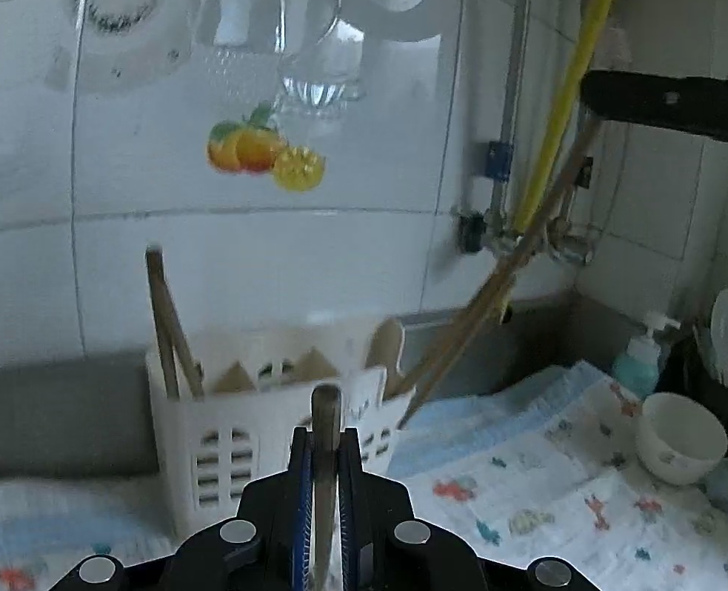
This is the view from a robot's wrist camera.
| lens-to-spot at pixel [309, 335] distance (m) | 0.343 |
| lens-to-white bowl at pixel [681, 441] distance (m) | 0.447 |
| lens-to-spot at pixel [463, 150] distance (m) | 0.445 |
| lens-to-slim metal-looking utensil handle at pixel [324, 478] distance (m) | 0.112 |
